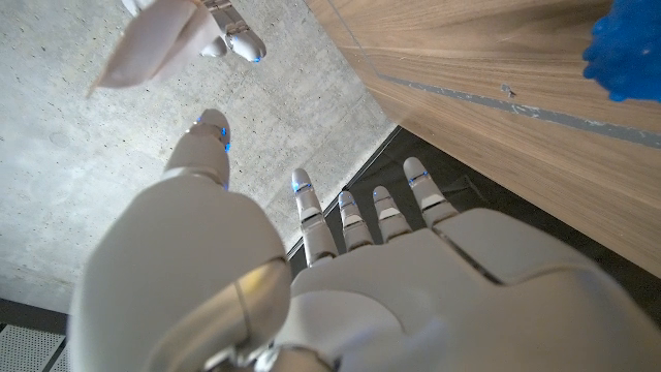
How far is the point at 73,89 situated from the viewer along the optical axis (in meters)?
0.705

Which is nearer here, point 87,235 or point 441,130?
point 441,130

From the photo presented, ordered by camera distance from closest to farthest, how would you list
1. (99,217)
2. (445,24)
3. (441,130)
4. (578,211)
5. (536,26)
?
(536,26) < (445,24) < (578,211) < (441,130) < (99,217)

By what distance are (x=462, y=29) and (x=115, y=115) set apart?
98.2 cm

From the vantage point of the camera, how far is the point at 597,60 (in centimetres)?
13.2

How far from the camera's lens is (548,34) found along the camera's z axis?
20.0cm

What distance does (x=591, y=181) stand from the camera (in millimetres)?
285

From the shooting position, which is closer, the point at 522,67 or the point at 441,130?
the point at 522,67

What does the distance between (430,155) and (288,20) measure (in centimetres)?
61.9

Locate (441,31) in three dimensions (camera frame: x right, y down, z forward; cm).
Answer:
(15.5, -19.8, 30.8)

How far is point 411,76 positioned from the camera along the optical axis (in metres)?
0.486

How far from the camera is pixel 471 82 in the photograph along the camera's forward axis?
13.19 inches

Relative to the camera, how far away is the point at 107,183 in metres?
0.840

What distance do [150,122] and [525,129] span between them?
1.001 m

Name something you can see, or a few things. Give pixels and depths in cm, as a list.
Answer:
- counter (496,114): 34.2 cm

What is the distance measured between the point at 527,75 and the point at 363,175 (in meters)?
0.739

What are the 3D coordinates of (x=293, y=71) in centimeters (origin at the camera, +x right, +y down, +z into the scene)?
(-11.2, -39.0, 81.1)

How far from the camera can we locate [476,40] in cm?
26.9
